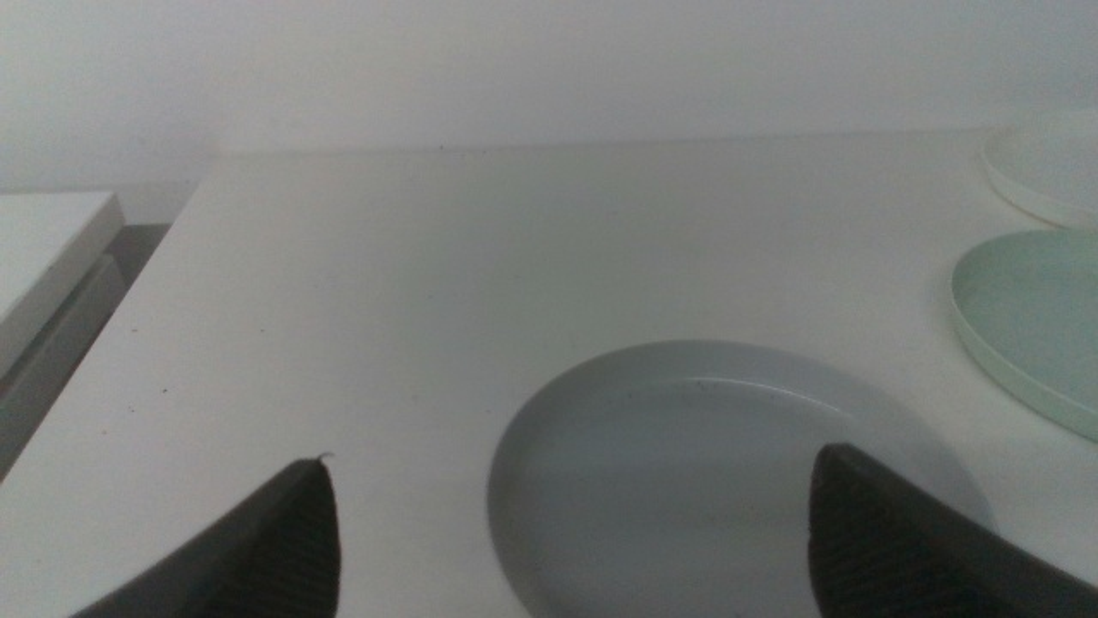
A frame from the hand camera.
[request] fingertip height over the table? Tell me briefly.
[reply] The tool tip's height over the table is 14.7 centimeters.
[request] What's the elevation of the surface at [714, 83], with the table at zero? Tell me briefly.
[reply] The surface at [714, 83] is 4.3 centimeters above the table.
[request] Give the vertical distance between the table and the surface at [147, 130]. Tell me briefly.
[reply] Relative to the table, the height of the surface at [147, 130] is 2.2 centimeters.
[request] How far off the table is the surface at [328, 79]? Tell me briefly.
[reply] The surface at [328, 79] is 5.6 centimeters above the table.
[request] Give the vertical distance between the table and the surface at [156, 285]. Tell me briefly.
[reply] The surface at [156, 285] is 0.0 centimeters above the table.
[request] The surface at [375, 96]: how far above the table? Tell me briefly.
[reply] The surface at [375, 96] is 4.2 centimeters above the table.
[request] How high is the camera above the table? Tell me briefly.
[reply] The camera is 23.8 centimeters above the table.
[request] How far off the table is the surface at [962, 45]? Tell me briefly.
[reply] Relative to the table, the height of the surface at [962, 45] is 6.5 centimeters.
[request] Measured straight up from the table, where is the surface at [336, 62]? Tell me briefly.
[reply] Measured up from the table, the surface at [336, 62] is at 6.8 centimeters.
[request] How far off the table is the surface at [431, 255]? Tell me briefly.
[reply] Relative to the table, the height of the surface at [431, 255] is 0.0 centimeters.
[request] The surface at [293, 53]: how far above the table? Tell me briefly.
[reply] Measured up from the table, the surface at [293, 53] is at 7.6 centimeters.
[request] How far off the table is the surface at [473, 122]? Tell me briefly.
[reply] Measured up from the table, the surface at [473, 122] is at 2.0 centimeters.
